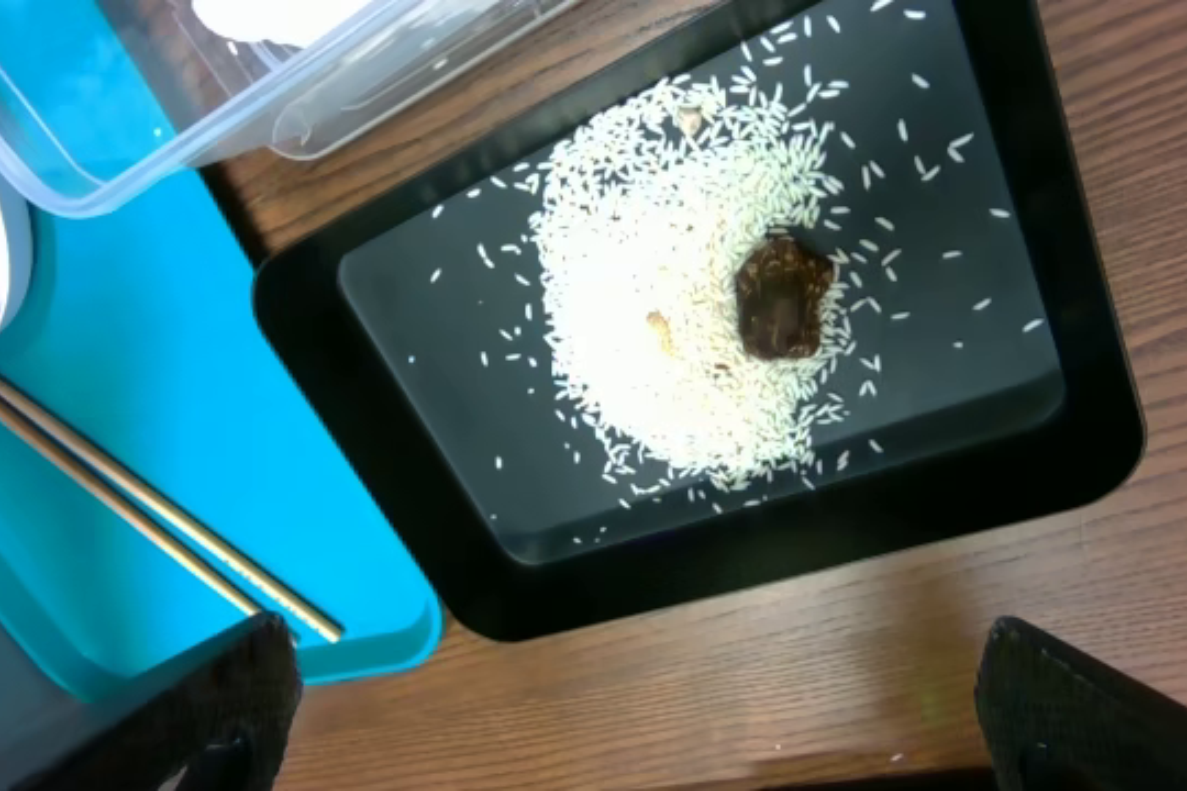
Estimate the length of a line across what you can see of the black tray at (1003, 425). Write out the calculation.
Physical size ≈ 19.9 cm
Opposite edges: (622, 61), (753, 584)
Size in the image = sqrt((753 - 622)^2 + (584 - 61)^2) = 539 px
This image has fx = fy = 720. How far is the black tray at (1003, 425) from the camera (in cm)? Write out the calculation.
Distance from the camera = focal length * physical size / size in the image = 720 * 19.9 / 539 = 26.6 cm
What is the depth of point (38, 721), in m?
0.439
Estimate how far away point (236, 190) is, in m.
0.294
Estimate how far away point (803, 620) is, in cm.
32.6
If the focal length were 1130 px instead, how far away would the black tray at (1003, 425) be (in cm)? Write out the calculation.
Distance from the camera = focal length * physical size / size in the image = 1130 * 19.9 / 539 = 41.7 cm
